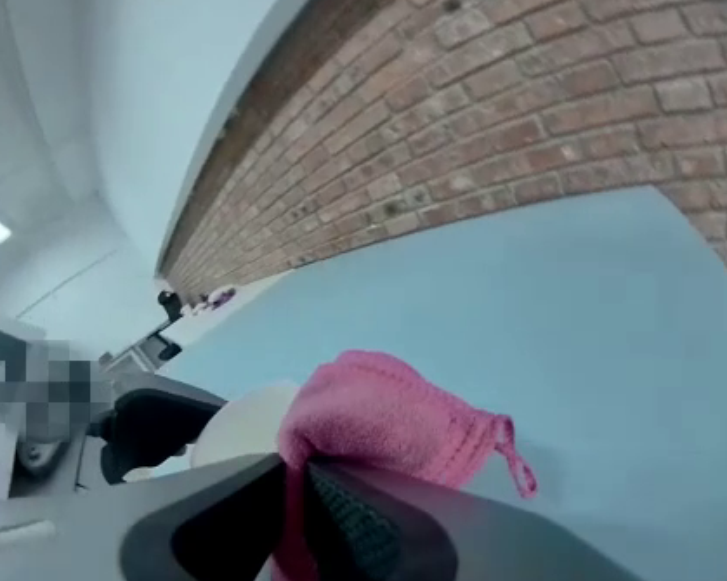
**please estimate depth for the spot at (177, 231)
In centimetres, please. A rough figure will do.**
Close to 187 cm.

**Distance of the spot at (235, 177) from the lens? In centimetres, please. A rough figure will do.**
About 107 cm from the camera.

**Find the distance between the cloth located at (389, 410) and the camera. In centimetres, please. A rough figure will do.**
I'd say 10 cm.

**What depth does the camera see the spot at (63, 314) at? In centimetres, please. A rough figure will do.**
The camera is 226 cm from the spot at (63, 314).

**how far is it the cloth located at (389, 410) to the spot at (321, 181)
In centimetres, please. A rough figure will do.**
Close to 85 cm.

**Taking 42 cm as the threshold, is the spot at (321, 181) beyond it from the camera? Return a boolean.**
True

